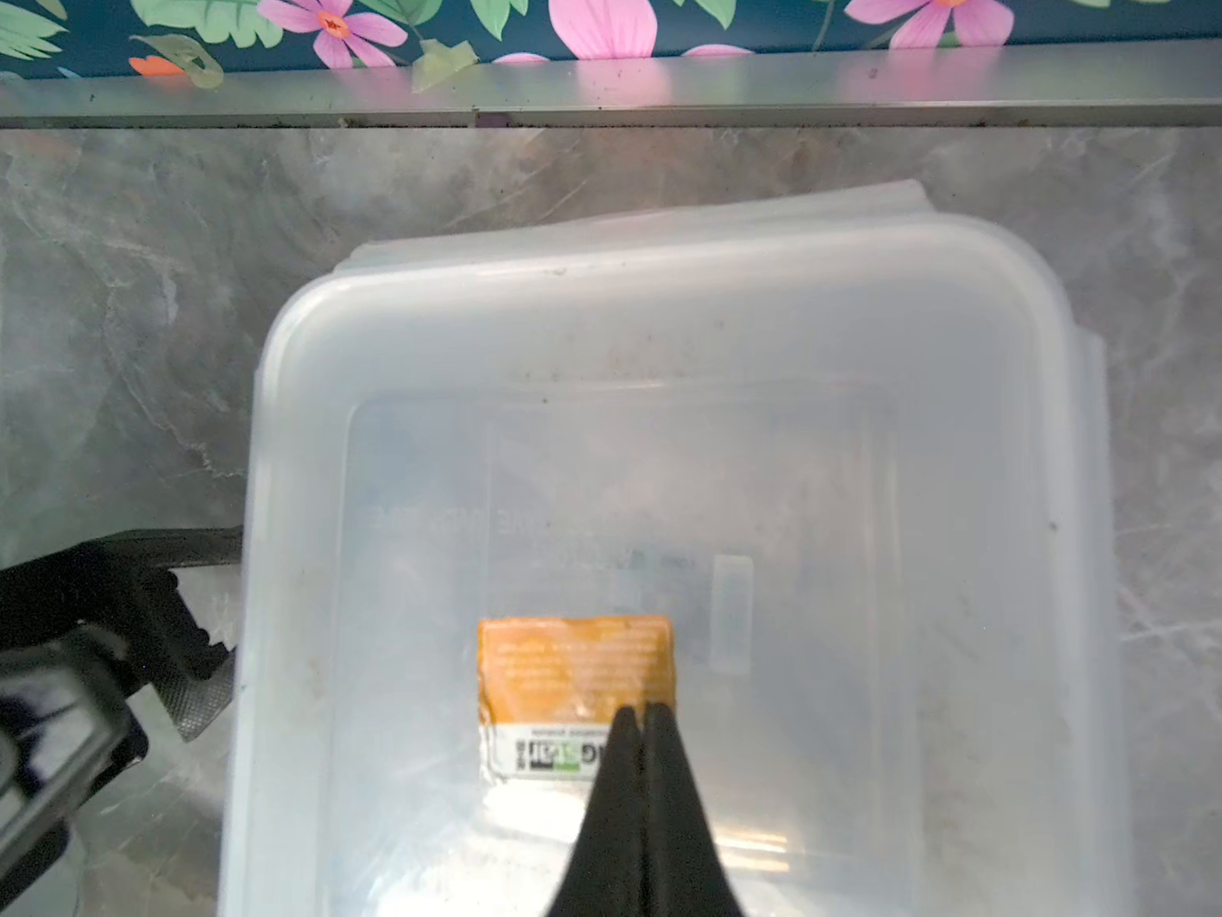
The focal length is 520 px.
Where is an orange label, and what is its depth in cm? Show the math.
Location: (560, 668)
Edge pixels: (479, 673), (674, 670)
Apparent span = sqrt((674 - 479)^2 + (673 - 670)^2) = 195 px
True span: about 3.5 cm
Depth = focal length * true span / apparent span = 520 * 3.5 / 195 = 9.3 cm
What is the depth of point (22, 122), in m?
0.27
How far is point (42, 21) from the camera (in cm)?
24.3
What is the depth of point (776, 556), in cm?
16.3
